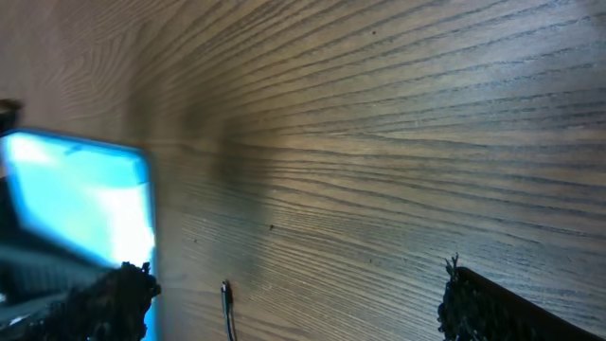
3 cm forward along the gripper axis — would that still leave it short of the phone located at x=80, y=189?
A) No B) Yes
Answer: B)
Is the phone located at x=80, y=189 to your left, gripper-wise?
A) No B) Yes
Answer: B)
